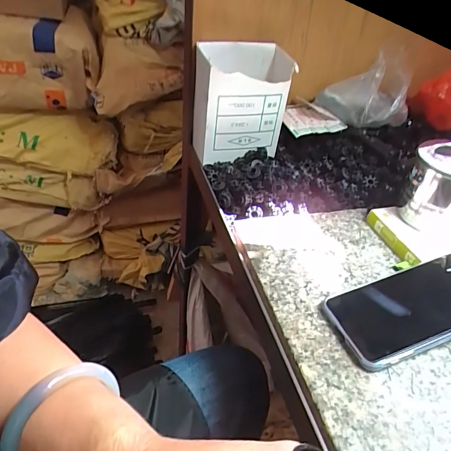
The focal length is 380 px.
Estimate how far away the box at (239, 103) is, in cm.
53.5
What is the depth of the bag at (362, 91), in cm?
54.1
